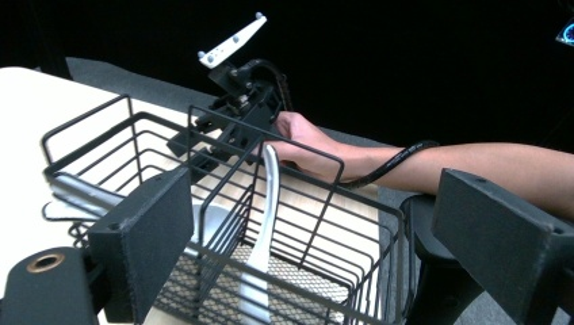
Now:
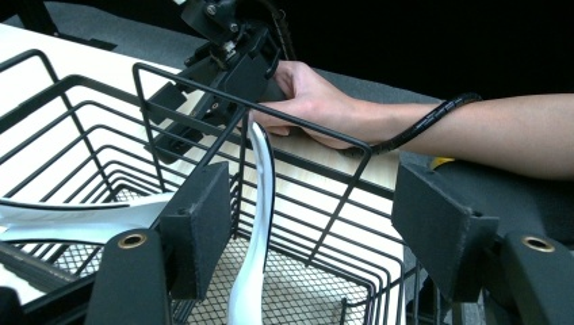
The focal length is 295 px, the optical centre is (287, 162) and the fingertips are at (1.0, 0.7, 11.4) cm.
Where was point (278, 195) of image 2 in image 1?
[280, 202]
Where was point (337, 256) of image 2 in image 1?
[323, 257]
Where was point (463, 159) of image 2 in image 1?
[427, 192]
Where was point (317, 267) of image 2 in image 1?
[307, 270]
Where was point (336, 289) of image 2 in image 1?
[323, 288]
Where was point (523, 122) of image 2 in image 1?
[469, 163]
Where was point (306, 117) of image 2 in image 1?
[300, 153]
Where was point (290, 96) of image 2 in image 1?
[287, 138]
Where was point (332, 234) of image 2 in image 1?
[319, 236]
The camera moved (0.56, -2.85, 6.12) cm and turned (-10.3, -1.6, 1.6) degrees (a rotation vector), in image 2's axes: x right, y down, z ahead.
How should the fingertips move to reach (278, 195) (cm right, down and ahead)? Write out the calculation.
In image 1: (280, 202)
Lens distortion: small
With the camera's turn undone = (280, 202) rotated by (10.3, 1.6, -1.6) degrees = (289, 149)
Shift in y = 149 - 195 = -46 px
Pixels from centre = 149 - 162 = -13 px
Depth = (focal length * move down - pixels from centre * move ahead) / shift = (295 * (-2.85) - (-13) * 6.12) / (-46) = (-840.75 - (-79.56)) / (-46) = -761.19 / (-46) = 16.5 cm
Right of the camera = (x - centre x) * depth / focal length = (278 - 287) * 16.5 / 295 = -0.5 cm
Down from the camera = (y - centre y) * depth / focal length = (195 - 162) * 16.5 / 295 = 1.8 cm
From the fingertips = (right, down, depth) - fingertips = (-0.5, 1.8, 16.5) - (1.0, 0.7, 11.4) = (-1.5, 1.1, 5.1) cm
Would the fingertips close on that exact spot? no
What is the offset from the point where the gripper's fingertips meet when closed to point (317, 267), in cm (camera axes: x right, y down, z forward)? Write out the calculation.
In image 1: (307, 270)
Lens distortion: small
With the camera's turn undone = (307, 270) rotated by (10.3, 1.6, -1.6) degrees = (316, 213)
Shift in y = 213 - 267 = -54 px
Pixels from centre = 213 - 162 = 51 px
Depth = (focal length * move down - pixels from centre * move ahead) / shift = (295 * (-2.85) - 51 * 6.12) / (-54) = (-840.75 - 312.12) / (-54) = -1152.87 / (-54) = 21.3 cm
Right of the camera = (x - centre x) * depth / focal length = (317 - 287) * 21.3 / 295 = 2.2 cm
Down from the camera = (y - centre y) * depth / focal length = (267 - 162) * 21.3 / 295 = 7.6 cm
From the fingertips = (right, down, depth) - fingertips = (2.2, 7.6, 21.3) - (1.0, 0.7, 11.4) = (1.2, 6.9, 9.9) cm
Would the fingertips close on that exact spot? no
